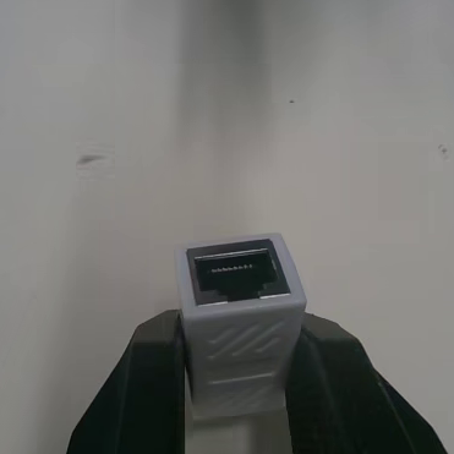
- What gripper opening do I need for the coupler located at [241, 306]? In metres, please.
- 0.020 metres
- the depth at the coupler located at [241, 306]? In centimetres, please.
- Depth: 8.0 centimetres.
